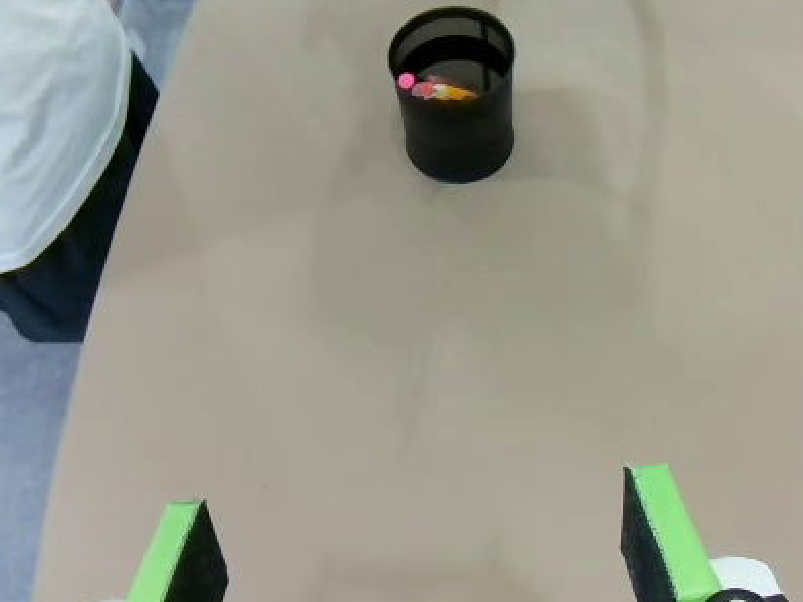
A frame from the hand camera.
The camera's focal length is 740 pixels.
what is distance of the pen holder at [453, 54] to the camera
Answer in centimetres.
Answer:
The depth of the pen holder at [453, 54] is 50.5 cm.
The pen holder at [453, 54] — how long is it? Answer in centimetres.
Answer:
At its longest, the pen holder at [453, 54] measures roughly 12.4 cm.
